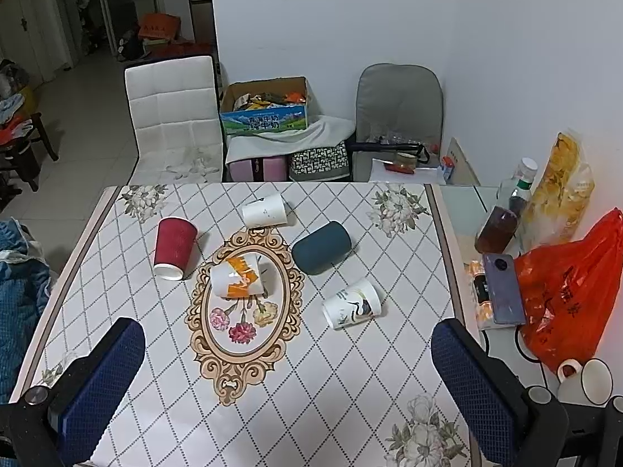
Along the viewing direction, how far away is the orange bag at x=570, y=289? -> 439mm
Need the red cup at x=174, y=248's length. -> 131mm
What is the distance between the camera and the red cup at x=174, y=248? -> 655mm
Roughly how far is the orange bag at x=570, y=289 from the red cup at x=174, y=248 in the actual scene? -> 750mm
